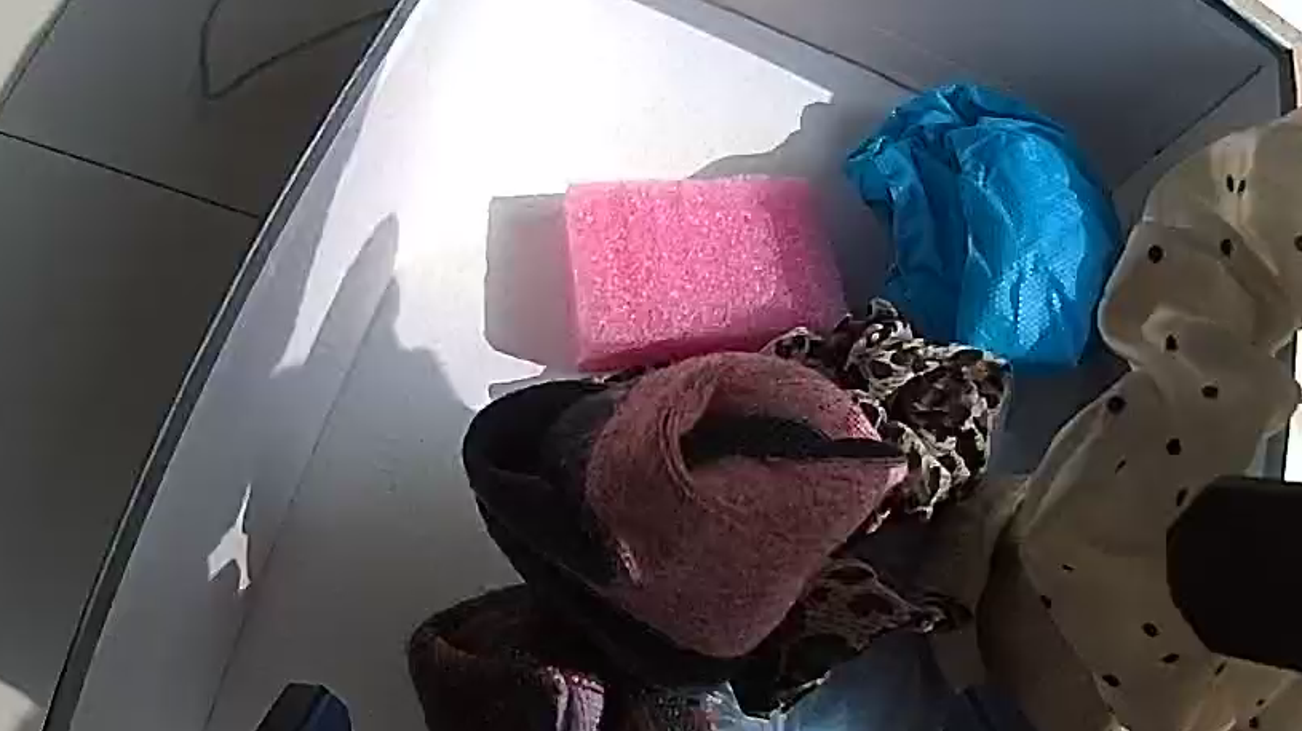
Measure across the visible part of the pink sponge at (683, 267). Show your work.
True size ≈ 7.0 cm
Edge pixels: (571, 280), (832, 251)
Size in pixels = √((832 - 571)² + (280 - 251)²) = 263 px
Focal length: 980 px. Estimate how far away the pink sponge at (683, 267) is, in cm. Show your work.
Depth = focal length × true size / size in pixels = 980 × 7.0 / 263 = 26.1 cm
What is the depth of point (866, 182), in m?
0.26
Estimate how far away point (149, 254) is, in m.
0.81
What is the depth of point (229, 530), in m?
0.19
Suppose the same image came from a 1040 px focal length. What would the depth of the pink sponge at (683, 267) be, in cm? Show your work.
Depth = focal length × true size / size in pixels = 1040 × 7.0 / 263 = 27.7 cm
